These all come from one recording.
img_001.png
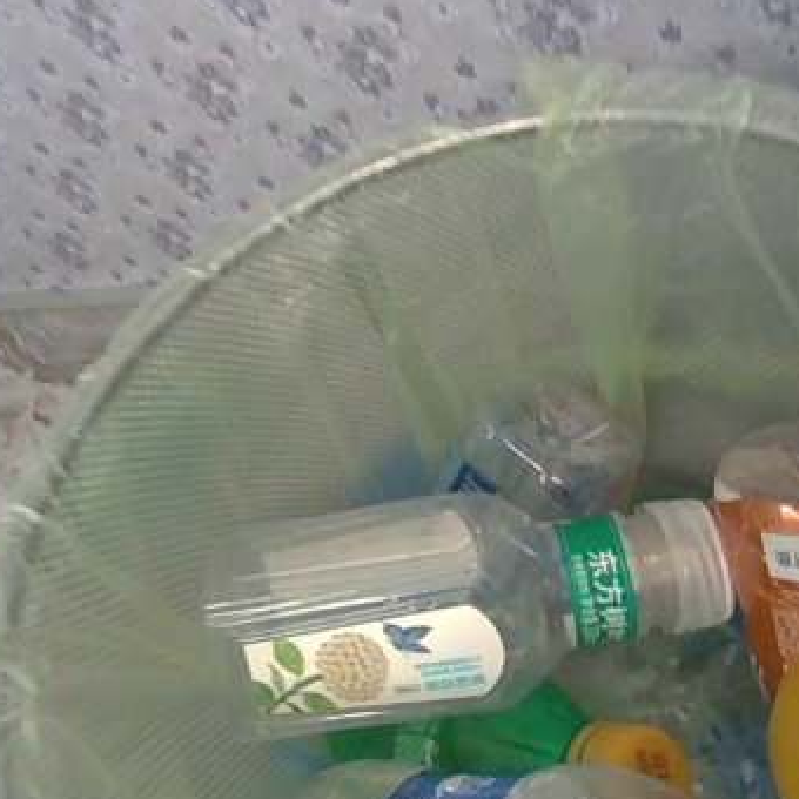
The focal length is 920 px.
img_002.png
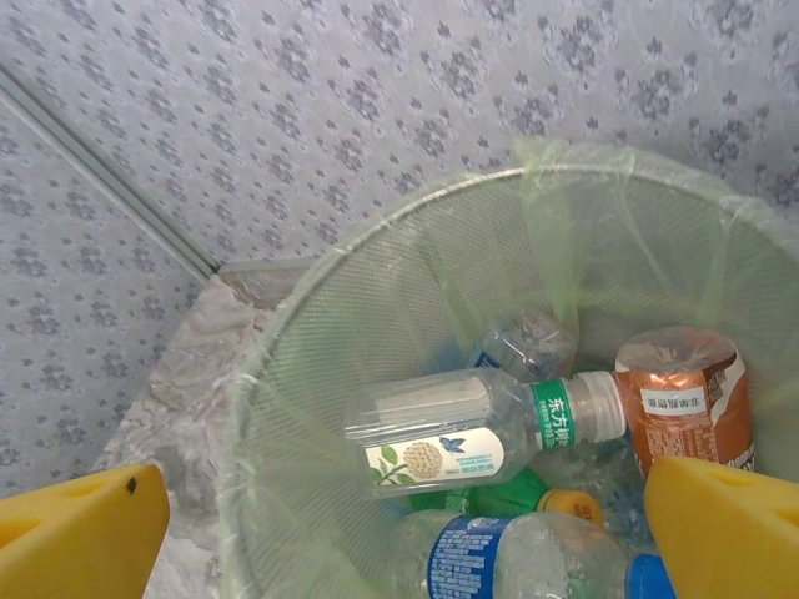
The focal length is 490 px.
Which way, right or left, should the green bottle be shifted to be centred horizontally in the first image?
left

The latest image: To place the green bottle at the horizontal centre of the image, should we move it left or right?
left

